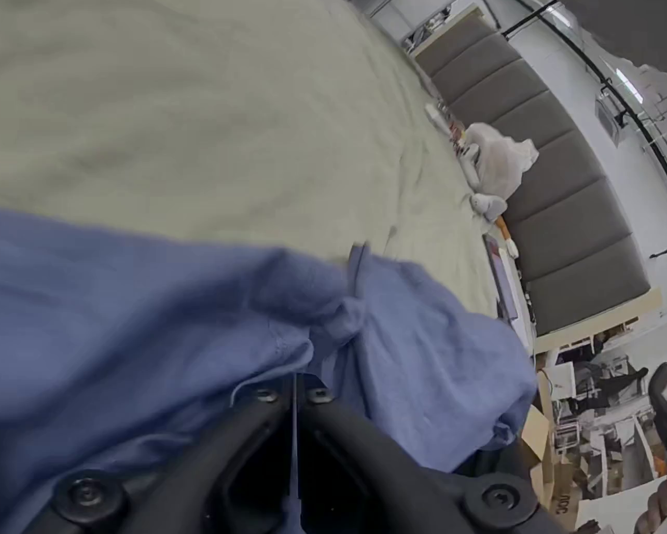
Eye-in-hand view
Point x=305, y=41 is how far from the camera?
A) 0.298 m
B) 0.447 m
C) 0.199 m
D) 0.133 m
A) 0.298 m
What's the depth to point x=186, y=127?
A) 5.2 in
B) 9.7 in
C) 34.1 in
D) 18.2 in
A) 5.2 in
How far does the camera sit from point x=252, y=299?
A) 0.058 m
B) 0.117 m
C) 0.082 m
B) 0.117 m
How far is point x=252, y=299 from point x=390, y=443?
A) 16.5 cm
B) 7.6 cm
B) 7.6 cm
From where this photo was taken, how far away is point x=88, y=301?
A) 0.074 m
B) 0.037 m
A) 0.074 m
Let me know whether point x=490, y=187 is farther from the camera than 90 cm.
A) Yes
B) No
B) No
